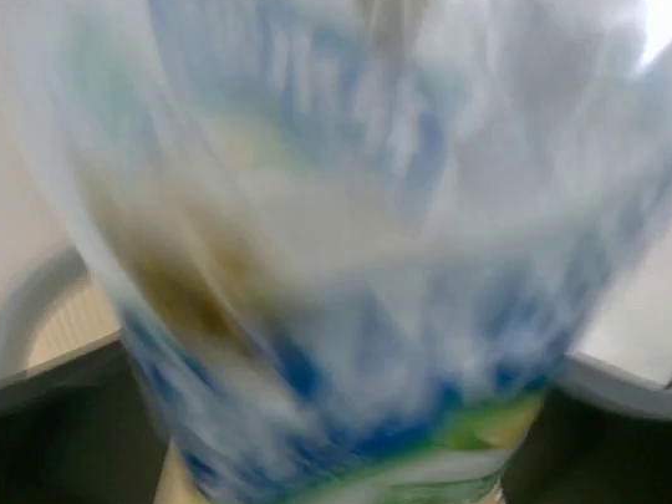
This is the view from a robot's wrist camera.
1. Work out how far the surface at (595,454) is from the camera's viewpoint. Use a full sentence.
From where the picture was taken, the surface at (595,454) is about 0.072 metres away.
2. Work out how far the surface at (11,493) is from the camera's viewpoint. Use a full sentence.
From where the picture was taken, the surface at (11,493) is about 0.071 metres away.
3. Work out how far the surface at (604,447) is from the camera's viewpoint. Use a full sentence.
From where the picture was taken, the surface at (604,447) is about 0.070 metres away.
4. Work out how far the surface at (108,350) is from the camera's viewpoint. Use a full sentence.
From where the picture was taken, the surface at (108,350) is about 0.103 metres away.
5. Work out how far the surface at (86,349) is from the camera's viewpoint. Use a full sentence.
From where the picture was taken, the surface at (86,349) is about 0.264 metres away.
6. Work out how far the surface at (37,156) is from the camera's viewpoint. Use a full sentence.
From where the picture was taken, the surface at (37,156) is about 0.243 metres away.
